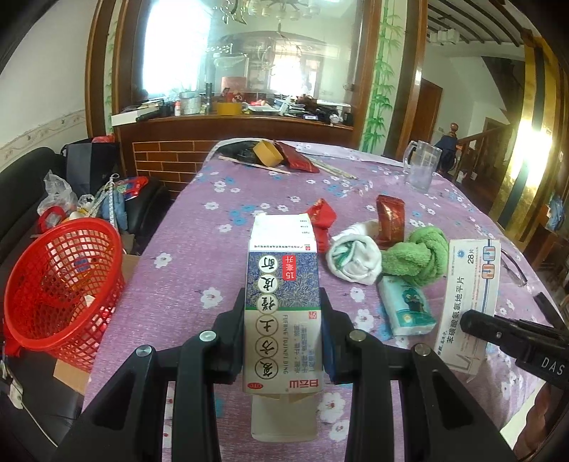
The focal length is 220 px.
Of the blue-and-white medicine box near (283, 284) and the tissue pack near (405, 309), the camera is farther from the tissue pack.
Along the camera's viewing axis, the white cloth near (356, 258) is 22 cm out.
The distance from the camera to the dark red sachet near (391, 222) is 25 cm.
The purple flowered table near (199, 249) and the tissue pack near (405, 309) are 25 cm apart.
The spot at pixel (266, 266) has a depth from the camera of 10 cm.
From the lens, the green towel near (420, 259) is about 20 cm away.
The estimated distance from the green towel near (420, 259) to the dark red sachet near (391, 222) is 7 cm.
